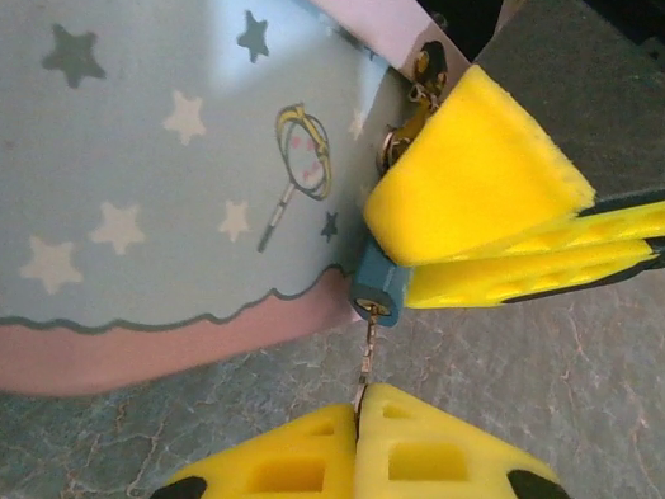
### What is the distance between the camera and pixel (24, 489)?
It's roughly 6.1 inches from the lens.

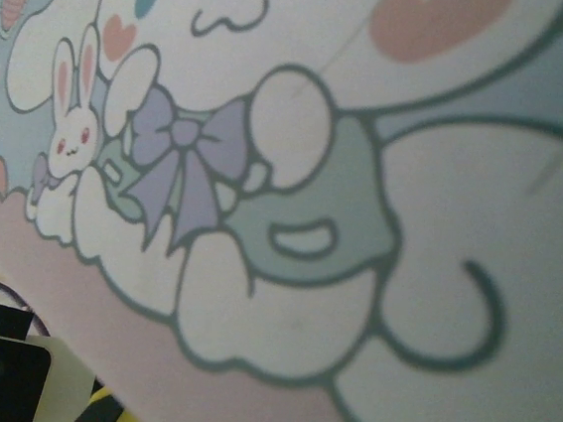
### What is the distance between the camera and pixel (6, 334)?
It's roughly 6.2 inches from the lens.

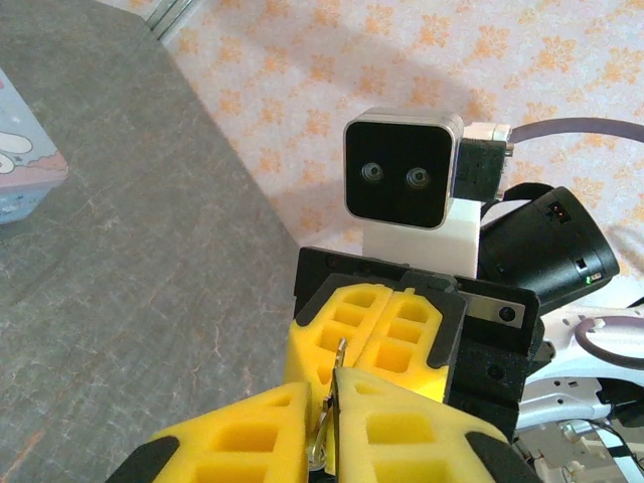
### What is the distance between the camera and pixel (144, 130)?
It's roughly 22.7 inches from the lens.

